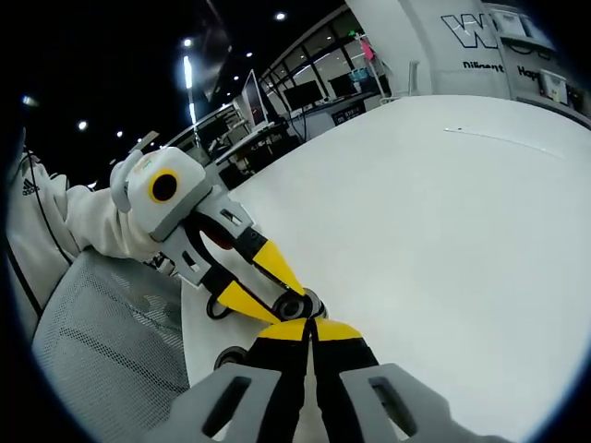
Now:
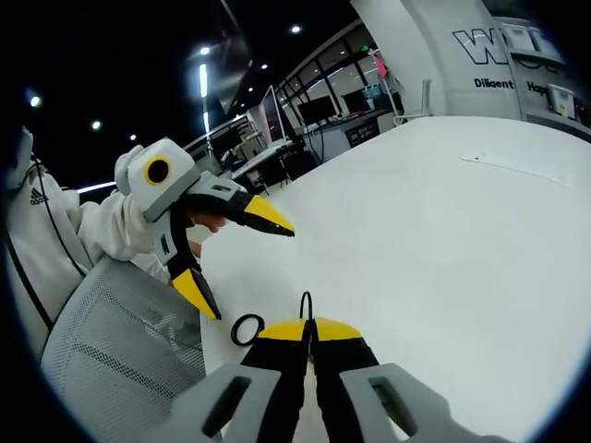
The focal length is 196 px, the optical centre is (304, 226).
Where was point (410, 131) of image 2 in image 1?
[397, 109]
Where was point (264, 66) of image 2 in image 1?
[249, 55]
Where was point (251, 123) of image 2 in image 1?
[238, 111]
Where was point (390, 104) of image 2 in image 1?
[376, 87]
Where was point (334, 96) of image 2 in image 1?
[321, 81]
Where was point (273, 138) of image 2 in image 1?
[256, 122]
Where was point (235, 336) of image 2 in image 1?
[211, 309]
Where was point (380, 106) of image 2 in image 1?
[367, 89]
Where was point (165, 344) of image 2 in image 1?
[151, 328]
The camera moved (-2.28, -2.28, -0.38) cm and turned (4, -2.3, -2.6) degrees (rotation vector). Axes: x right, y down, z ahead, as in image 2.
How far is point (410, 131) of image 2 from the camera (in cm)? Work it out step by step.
In image 1: (397, 109)
Lens distortion: too large to triangulate
Depth by eye ~ 61.6 cm
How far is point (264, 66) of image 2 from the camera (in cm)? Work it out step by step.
In image 1: (249, 55)
Lens distortion: too large to triangulate
Depth by eye ~ 336.3 cm
